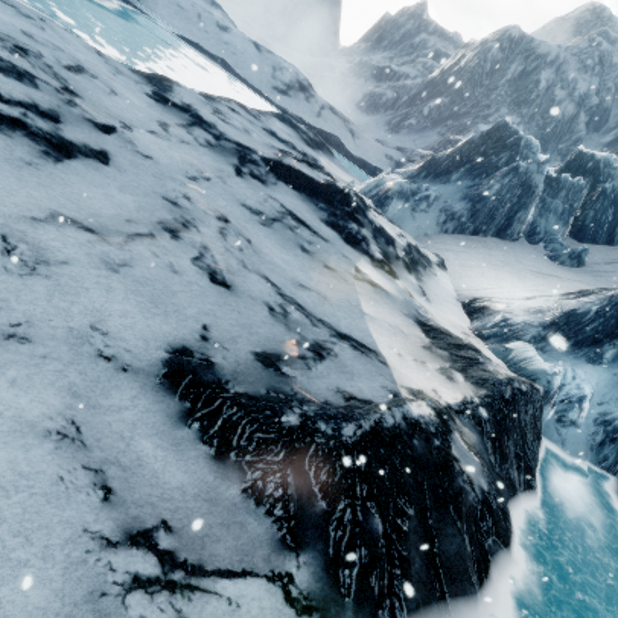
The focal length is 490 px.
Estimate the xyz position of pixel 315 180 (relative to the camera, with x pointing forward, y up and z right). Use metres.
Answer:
(17.34, 4.29, 0.27)

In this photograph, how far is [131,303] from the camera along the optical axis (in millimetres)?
6705

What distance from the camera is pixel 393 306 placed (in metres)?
13.2

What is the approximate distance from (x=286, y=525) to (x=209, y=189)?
945cm

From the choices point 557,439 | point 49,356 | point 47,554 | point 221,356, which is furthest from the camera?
point 557,439

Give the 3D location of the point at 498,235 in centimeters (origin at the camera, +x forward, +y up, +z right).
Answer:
(2658, 382, 1025)

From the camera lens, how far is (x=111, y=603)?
3407 millimetres

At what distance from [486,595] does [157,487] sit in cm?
485

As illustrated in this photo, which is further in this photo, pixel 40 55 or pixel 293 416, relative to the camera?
pixel 40 55

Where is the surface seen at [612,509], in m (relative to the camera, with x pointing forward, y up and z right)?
(12.23, -5.37, 8.11)

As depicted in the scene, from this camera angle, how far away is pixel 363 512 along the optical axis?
5473mm

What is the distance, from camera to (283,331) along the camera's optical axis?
26.6ft

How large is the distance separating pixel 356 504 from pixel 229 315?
3.61 m

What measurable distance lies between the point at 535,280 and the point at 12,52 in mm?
20845

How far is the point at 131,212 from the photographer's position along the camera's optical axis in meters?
9.19

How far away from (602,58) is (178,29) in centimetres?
6022

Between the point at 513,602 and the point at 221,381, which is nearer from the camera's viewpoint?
the point at 221,381

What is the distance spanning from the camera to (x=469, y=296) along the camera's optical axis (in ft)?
65.8

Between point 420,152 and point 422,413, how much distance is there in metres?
52.2

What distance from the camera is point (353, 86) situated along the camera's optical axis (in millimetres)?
78070

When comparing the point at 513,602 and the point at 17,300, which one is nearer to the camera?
the point at 17,300

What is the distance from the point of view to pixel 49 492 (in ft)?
13.0

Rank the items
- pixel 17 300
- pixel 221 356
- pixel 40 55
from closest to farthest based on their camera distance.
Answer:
pixel 17 300 → pixel 221 356 → pixel 40 55
